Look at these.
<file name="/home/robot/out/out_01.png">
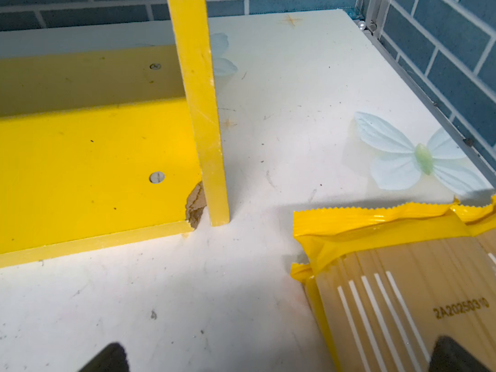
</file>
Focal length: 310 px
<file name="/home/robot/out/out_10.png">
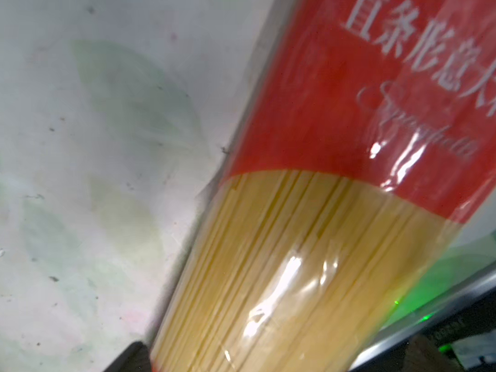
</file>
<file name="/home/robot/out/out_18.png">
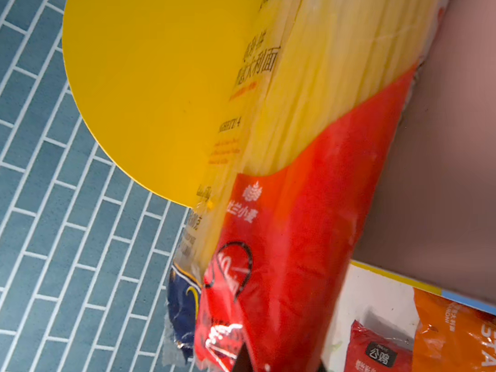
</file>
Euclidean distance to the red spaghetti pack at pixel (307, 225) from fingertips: 2 inches
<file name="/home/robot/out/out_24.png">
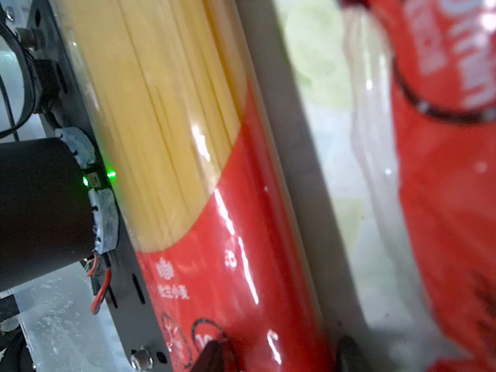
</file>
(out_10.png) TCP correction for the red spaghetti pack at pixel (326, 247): 1 inch to the right, 1 inch up
